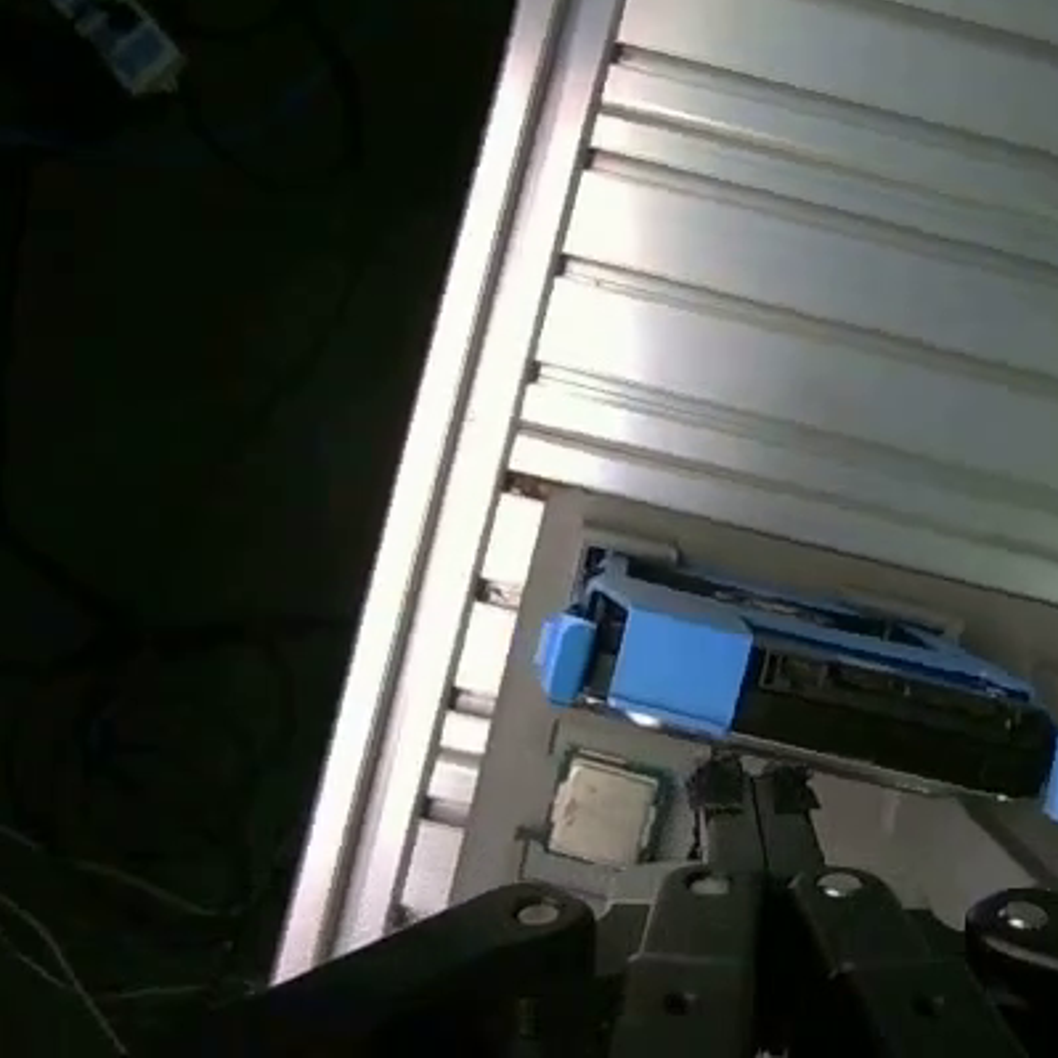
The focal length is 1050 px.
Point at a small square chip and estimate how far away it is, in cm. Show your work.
Pixel: (595, 804)
Edges: (553, 801), (653, 826)
Apparent size = sqrt((653 - 553)**2 + (826 - 801)**2) = 103 px
Actual size ~ 3.4 cm
Distance = focal length * actual size / apparent size = 1050 * 3.4 / 103 = 34.7 cm
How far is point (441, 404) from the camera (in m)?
0.368
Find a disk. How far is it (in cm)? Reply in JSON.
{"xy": [881, 714], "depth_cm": 21.9}
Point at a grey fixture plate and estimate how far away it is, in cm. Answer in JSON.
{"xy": [1051, 645], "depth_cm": 36.8}
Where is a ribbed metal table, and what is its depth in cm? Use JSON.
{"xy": [1014, 184], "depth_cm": 37.6}
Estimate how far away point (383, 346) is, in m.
1.167
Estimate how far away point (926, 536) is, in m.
0.373
